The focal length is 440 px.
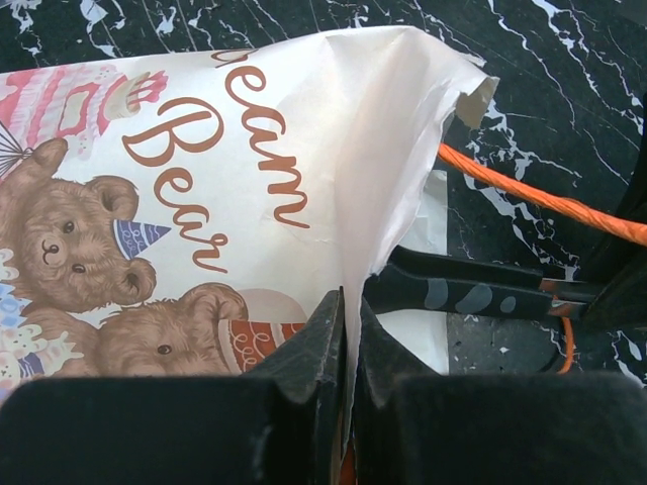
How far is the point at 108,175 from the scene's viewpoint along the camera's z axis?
0.18 metres

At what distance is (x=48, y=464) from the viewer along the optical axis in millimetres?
31

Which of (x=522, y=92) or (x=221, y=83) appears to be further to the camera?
(x=522, y=92)

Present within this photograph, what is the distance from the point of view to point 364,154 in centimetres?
14.4

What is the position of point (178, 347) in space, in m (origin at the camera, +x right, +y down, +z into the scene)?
(-0.054, 0.040, 0.168)

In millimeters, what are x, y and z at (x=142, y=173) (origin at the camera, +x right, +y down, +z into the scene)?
(-69, -27, 172)

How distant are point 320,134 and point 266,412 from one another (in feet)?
0.43

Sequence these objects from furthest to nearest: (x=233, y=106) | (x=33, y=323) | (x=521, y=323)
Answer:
1. (x=521, y=323)
2. (x=33, y=323)
3. (x=233, y=106)

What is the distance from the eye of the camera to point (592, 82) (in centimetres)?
32.0

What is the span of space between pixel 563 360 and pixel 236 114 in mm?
270

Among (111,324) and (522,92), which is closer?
(111,324)

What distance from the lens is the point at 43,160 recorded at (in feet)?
0.62

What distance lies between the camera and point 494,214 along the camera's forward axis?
0.30 metres

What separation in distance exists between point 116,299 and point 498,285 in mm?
187

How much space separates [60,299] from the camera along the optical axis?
7.15 inches

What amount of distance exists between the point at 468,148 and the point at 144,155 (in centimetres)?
22.1

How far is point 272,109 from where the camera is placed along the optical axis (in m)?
0.16
